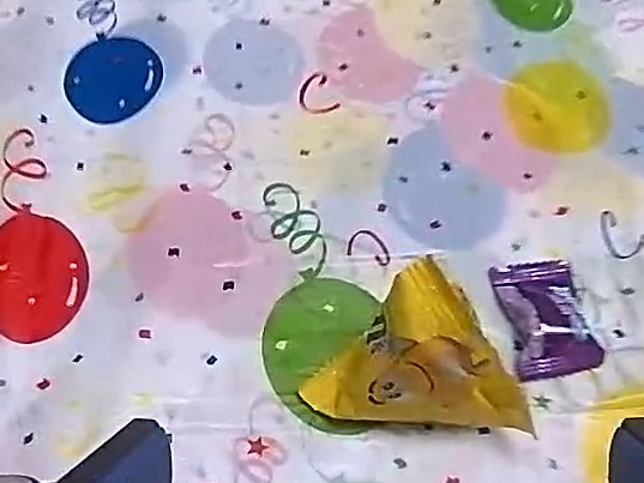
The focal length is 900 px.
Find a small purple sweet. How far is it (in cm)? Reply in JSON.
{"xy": [536, 300], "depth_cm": 29.4}
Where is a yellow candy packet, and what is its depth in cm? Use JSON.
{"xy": [423, 360], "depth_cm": 24.3}
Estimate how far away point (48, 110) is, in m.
0.319
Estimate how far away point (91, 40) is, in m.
0.341
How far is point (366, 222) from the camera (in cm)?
30.7
